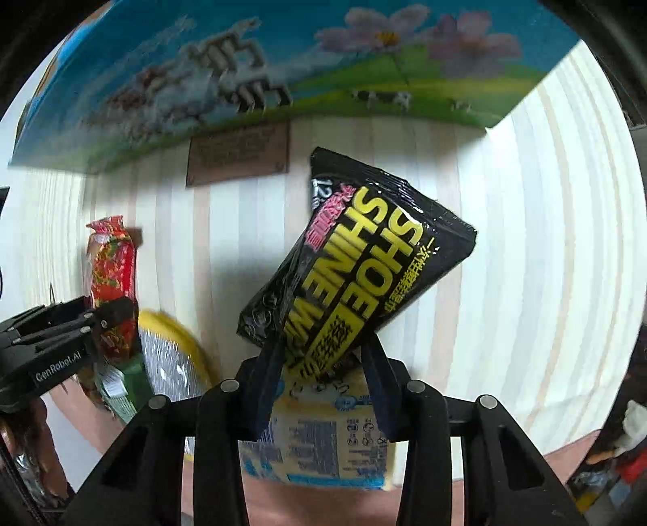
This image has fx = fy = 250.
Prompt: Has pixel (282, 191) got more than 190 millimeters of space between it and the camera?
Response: No.

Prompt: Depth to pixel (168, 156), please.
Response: 152 millimeters.

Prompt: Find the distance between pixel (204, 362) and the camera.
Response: 159 millimeters.

